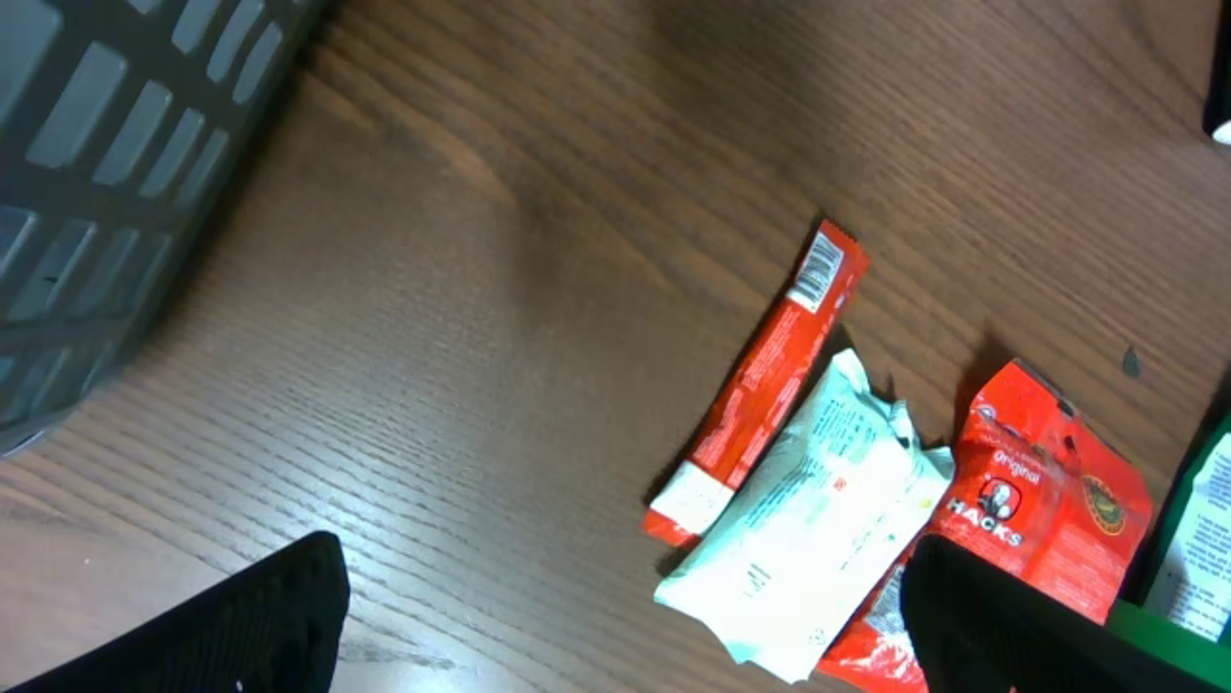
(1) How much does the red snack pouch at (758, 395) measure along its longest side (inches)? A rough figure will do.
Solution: 6 inches
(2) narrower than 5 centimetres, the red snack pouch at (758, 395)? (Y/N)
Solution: Y
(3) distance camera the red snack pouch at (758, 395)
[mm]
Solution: 269 millimetres
